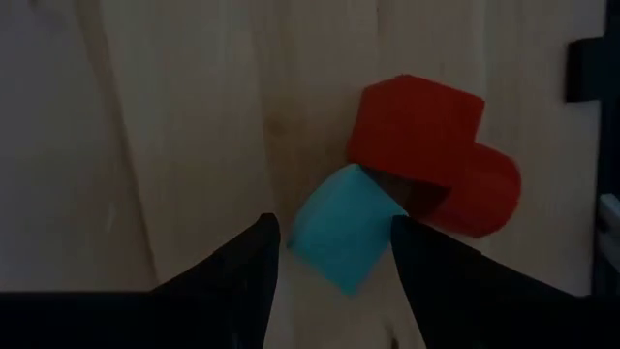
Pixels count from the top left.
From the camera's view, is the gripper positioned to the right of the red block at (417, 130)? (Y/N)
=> N
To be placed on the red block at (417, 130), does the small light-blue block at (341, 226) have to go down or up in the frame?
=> up
